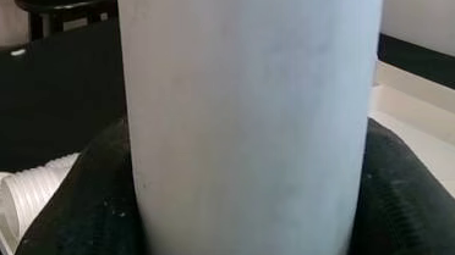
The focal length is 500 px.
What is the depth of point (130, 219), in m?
0.067
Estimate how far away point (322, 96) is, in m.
0.056
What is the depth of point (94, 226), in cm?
6.2
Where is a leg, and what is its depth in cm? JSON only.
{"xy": [252, 21], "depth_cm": 5.3}
